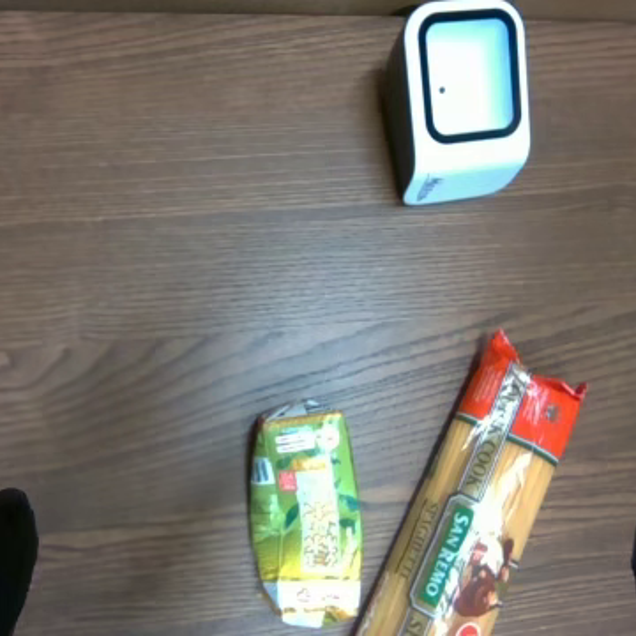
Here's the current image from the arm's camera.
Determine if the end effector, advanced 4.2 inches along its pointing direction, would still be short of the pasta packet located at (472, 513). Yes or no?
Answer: yes
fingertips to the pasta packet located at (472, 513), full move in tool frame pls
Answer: Move the gripper 9.7 centimetres right, 21.4 centimetres down and 21.8 centimetres forward.
